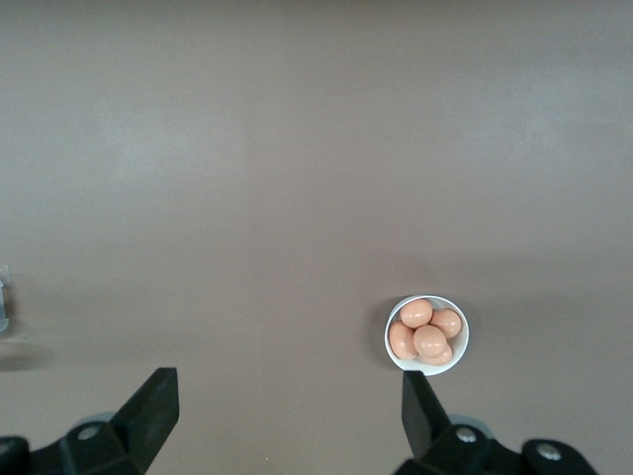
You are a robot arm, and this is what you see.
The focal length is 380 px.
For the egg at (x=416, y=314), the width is 4.6 centimeters.
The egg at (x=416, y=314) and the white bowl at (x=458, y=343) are 7.8 centimeters apart.
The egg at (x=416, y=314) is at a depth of 53.0 centimeters.
